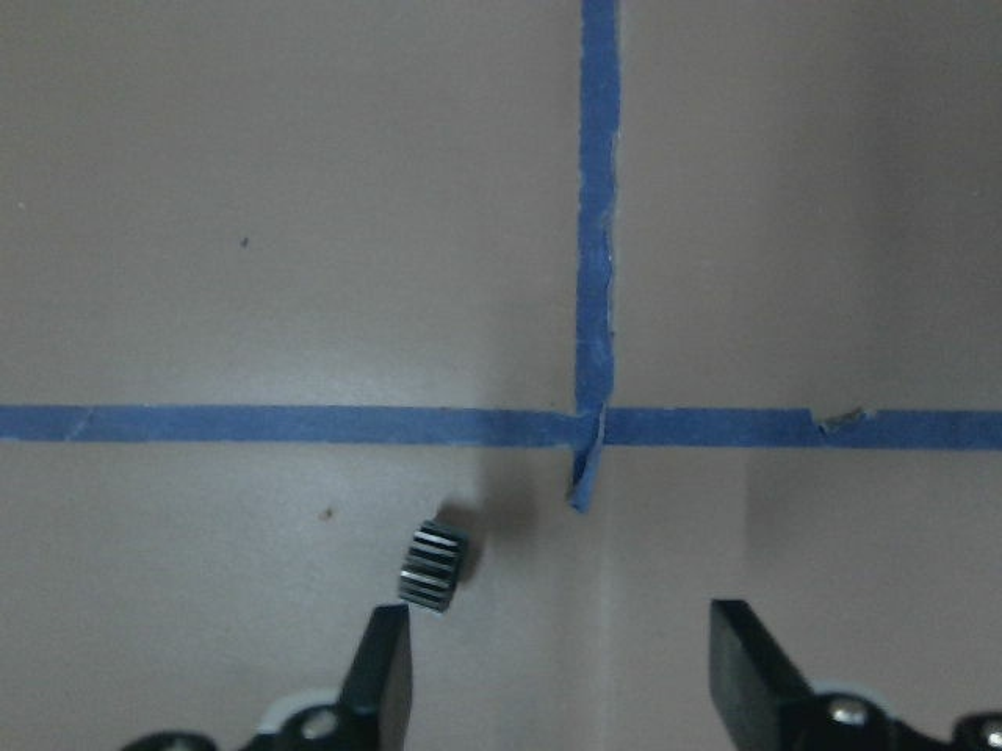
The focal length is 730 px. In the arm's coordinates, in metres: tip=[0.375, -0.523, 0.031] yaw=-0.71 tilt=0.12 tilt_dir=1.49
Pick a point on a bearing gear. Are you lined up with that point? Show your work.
Bearing gear: at (436, 562)
Spot straight below the gripper: (558, 589)
Offset right in the picture ≈ -0.030 m
Offset up in the picture ≈ 0.011 m
Picture right, in the arm's axes = (cos(yaw), sin(yaw)) = (cos(-0.71), sin(-0.71)) = (0.758, -0.652)
Picture up, in the arm's axes = (-sin(yaw), cos(yaw)) = (0.652, 0.758)
Move = offset right * picture right + offset up * picture up = -0.030 * (0.758, -0.652) + 0.011 * (0.652, 0.758) = (-0.016, 0.028) m
Target = tip + move = (0.375, -0.523) + (-0.016, 0.028) = (0.359, -0.495) m
Length of the move = sqrt((-0.016)^2 + 0.028^2) = 0.032 m
Lined up (within 0.02 m)? 0.032 >= 0.02, so no
